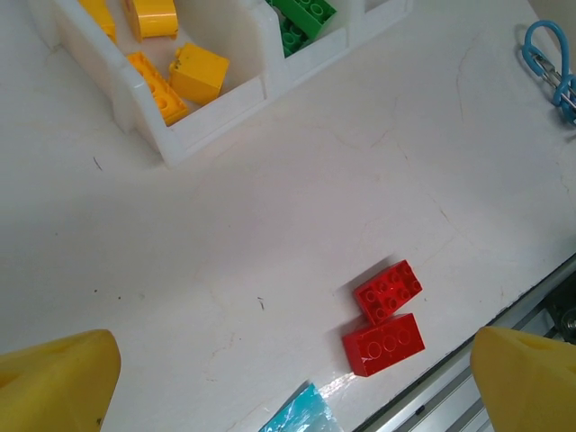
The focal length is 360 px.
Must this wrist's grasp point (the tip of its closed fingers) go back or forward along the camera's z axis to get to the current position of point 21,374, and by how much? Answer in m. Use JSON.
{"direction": "back", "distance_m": 0.024}

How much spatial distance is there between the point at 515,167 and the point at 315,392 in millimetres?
384

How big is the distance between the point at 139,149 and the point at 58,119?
0.201ft

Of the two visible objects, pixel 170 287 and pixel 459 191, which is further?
pixel 459 191

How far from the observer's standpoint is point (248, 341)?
269 millimetres

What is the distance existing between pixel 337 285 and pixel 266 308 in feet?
0.22

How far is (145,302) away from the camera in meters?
0.25

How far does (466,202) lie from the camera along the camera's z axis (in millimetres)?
402

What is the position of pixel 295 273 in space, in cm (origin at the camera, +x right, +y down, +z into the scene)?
(0.6, 4.9, 29.9)

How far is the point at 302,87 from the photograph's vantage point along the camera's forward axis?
36.2cm

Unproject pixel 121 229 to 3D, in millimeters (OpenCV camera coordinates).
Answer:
(-123, 10, 259)

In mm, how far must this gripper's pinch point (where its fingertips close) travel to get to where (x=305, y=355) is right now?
204

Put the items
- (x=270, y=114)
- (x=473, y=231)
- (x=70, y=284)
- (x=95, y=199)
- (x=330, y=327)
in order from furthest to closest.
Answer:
(x=473, y=231) > (x=270, y=114) > (x=330, y=327) > (x=95, y=199) > (x=70, y=284)

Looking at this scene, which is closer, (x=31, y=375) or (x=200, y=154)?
(x=31, y=375)

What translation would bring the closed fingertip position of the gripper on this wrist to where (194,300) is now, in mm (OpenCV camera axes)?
(-71, 28, 170)

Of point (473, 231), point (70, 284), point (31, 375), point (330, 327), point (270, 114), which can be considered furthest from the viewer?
point (473, 231)

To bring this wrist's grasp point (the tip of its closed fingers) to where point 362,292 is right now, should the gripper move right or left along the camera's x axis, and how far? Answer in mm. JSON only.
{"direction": "right", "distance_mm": 61}

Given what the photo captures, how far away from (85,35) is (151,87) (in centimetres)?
7.4

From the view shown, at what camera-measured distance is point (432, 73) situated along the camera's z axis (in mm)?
448

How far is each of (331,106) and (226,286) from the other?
0.704 ft

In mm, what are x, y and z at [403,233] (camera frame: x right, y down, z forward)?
(116, 18, 355)

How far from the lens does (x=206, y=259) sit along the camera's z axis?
27.5 centimetres

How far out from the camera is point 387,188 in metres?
0.36

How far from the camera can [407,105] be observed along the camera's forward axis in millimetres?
413

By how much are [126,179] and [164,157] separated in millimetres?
43

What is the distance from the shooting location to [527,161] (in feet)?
1.54

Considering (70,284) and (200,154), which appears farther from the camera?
(200,154)
